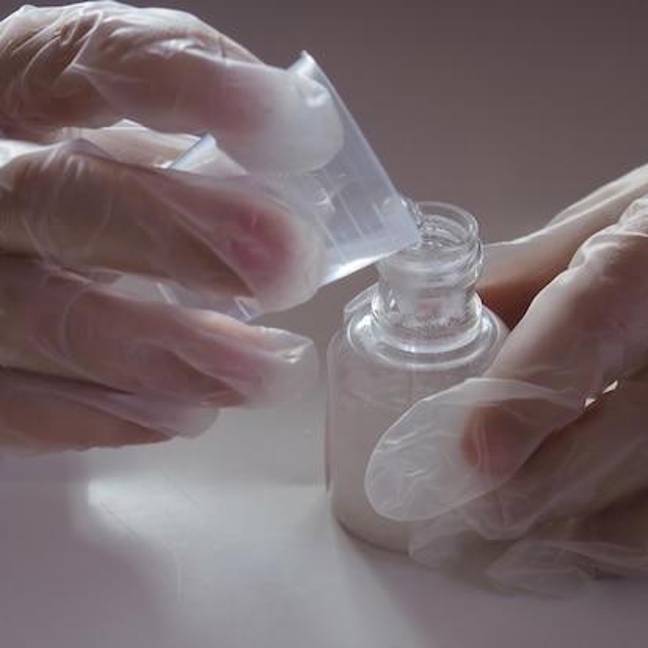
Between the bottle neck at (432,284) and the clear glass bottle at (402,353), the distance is 2.1 cm.
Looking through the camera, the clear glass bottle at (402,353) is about 36.2 cm away.
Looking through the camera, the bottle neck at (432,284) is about 34.8 cm away.
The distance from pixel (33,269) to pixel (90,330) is 1.8 cm.
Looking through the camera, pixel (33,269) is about 33.8 cm away.
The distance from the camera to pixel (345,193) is 32.6 cm.
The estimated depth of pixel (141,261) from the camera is 32.2 cm.
